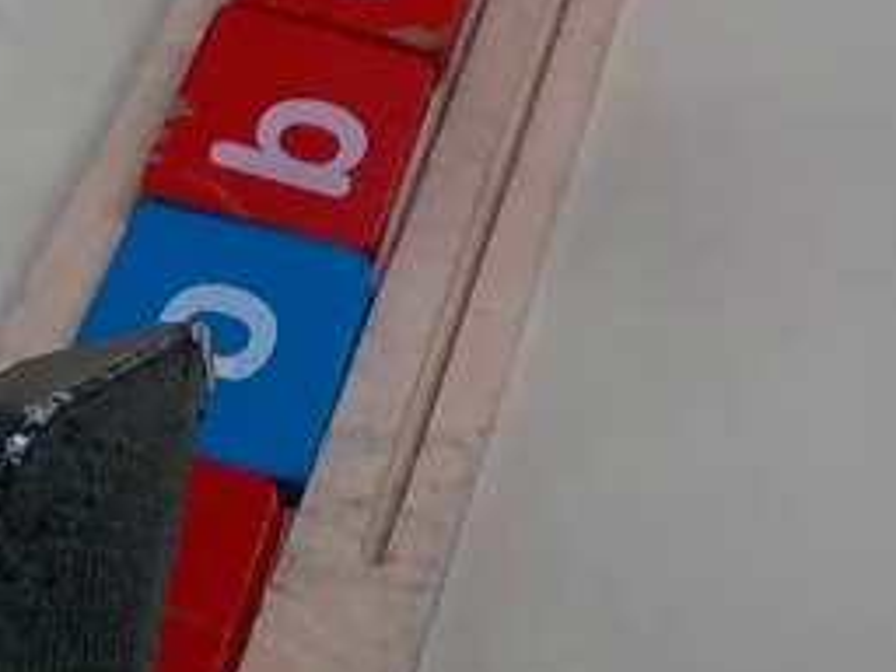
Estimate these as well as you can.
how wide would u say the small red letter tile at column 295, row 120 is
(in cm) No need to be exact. 3
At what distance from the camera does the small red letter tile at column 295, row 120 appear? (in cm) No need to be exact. 18
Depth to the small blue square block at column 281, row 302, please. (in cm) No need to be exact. 17
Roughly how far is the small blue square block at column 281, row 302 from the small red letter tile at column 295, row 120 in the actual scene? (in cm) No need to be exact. 3
